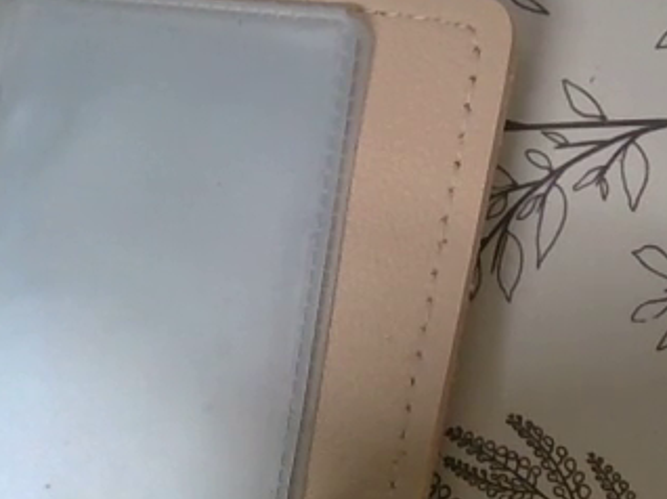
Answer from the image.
How far are point (305, 326) and point (24, 491) from each other? [centimeters] -> 4.5
In this picture, how far from the camera is point (305, 326)? [centimeters] -> 9.4
Report the depth value at point (24, 491). [centimeters] -> 10.7
Camera-to-point (579, 418) range? [centimeters] -> 8.8
20 cm — is point (229, 63) closer than that to the camera? -> yes
